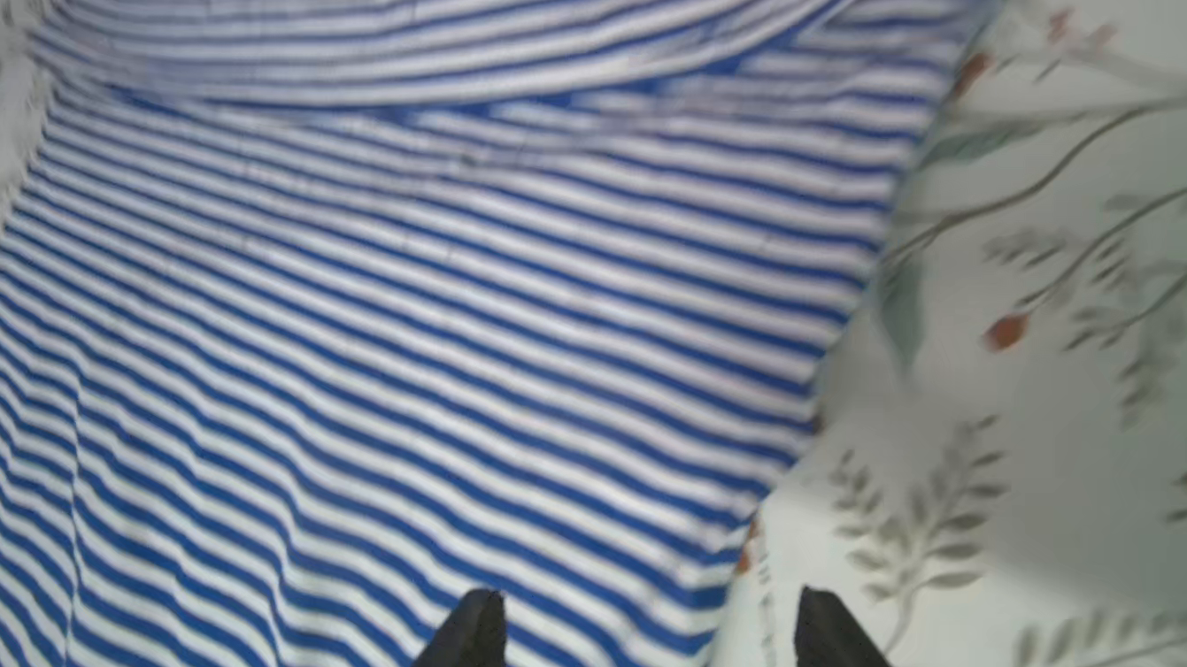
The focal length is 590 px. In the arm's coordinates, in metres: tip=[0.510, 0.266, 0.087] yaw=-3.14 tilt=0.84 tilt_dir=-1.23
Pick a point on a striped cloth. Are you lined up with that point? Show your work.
Striped cloth: pixel (423, 284)
Spot straight below the gripper: (733, 573)
Gap right in the image: about -0.105 m
Gap up in the image: about 0.083 m
Image right, in the arm's axes = (cos(yaw), sin(yaw)) = (cos(-3.14), sin(-3.14)) = (-1.000, -0.002)
Image up, in the arm's axes = (-sin(yaw), cos(yaw)) = (0.002, -1.000)
Move = gap right * image right + gap up * image up = -0.105 * (-1.000, -0.002) + 0.083 * (0.002, -1.000) = (0.105, -0.083) m
Target = tip + move = (0.510, 0.266) + (0.105, -0.083) = (0.615, 0.183) m
Distance to move = sqrt(0.105^2 + (-0.083)^2) = 0.134 m
Lined up (within 0.02 m)? 0.134 >= 0.02, so no
